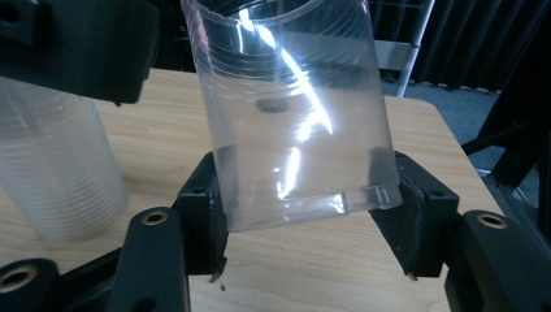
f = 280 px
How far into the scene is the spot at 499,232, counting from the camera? roughly 6.2 cm
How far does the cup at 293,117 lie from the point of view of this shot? roughly 7.4 cm
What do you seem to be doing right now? I seem to be picking up or moving a clear plastic cup.
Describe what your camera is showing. A black two-fingered gripper holds a clear plastic cup above a light wood-look tabletop, with another translucent cup standing at the left.
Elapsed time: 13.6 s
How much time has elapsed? 13.6 seconds have elapsed.
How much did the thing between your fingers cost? Can't tell from the photo.
